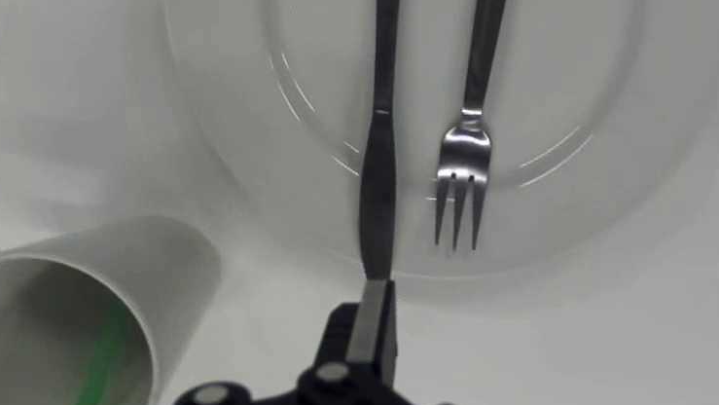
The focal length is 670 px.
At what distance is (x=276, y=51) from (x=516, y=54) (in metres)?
0.114

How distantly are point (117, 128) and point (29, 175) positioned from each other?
0.176 feet

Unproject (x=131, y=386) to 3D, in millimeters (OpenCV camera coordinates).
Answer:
(-99, 81, 305)

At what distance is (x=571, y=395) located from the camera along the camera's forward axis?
359 millimetres

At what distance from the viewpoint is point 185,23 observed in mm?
318

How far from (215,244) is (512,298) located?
160mm

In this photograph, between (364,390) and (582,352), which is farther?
(582,352)

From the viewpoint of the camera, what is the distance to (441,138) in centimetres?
32.8

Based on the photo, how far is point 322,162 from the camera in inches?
13.05

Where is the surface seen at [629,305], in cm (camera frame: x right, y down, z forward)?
(14.6, 5.6, 34.5)

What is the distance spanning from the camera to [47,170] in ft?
1.195

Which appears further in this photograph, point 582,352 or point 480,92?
point 582,352

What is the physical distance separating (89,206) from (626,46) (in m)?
0.282

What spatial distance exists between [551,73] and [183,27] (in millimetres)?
172

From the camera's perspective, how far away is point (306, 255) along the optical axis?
35.7cm

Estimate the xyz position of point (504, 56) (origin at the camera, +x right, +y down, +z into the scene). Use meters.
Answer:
(0.070, -0.070, 0.316)

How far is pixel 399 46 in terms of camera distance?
12.62 inches

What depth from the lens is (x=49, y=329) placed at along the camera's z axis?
32.1 centimetres

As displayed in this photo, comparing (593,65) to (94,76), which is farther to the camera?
(94,76)

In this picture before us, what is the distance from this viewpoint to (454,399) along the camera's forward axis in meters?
0.366

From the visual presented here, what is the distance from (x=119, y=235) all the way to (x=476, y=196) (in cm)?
16.6

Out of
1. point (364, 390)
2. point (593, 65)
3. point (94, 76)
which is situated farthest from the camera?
point (94, 76)

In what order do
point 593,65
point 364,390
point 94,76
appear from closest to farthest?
1. point 364,390
2. point 593,65
3. point 94,76
